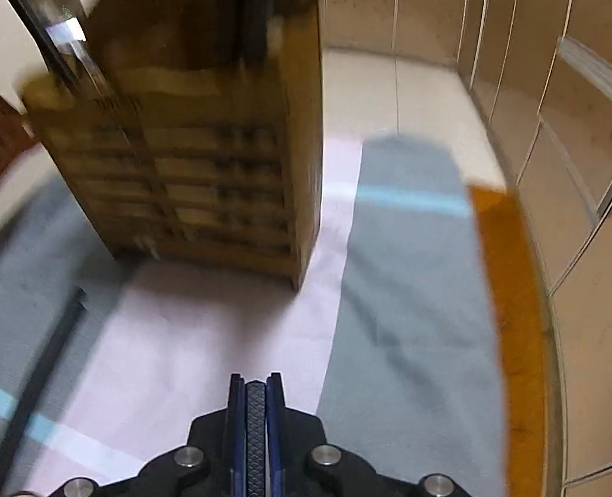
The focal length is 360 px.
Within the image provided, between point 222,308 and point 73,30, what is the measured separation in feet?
0.604

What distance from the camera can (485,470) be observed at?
0.125 m

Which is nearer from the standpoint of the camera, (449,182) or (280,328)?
(280,328)

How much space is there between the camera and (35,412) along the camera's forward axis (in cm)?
14.5

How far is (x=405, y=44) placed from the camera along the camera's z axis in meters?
1.770

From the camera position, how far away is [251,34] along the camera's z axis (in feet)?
0.346

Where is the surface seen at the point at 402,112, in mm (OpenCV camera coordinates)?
(393, -547, 1352)

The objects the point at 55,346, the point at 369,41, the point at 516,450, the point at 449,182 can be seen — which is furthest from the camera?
the point at 369,41

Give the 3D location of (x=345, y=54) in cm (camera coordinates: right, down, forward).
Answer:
(24.1, -106.7, 179.0)

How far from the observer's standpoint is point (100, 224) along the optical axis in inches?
8.13

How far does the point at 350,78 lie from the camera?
1.563 meters

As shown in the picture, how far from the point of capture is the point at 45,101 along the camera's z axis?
13.4 centimetres

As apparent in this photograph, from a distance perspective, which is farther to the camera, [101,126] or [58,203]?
[58,203]

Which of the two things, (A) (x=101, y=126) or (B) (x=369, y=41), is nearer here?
(A) (x=101, y=126)

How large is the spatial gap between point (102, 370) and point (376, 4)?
209.9 cm

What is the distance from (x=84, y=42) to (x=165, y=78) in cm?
8.9

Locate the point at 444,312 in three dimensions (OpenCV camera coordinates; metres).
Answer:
(0.075, 0.032, 0.183)

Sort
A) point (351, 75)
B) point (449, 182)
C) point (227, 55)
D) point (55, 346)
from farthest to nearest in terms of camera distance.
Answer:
point (351, 75), point (449, 182), point (55, 346), point (227, 55)

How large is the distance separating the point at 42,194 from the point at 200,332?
0.676 ft

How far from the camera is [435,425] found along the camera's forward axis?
143mm

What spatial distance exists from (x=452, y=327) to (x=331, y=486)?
5.23 inches

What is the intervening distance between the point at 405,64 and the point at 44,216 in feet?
6.366

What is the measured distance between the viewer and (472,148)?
119.6 cm
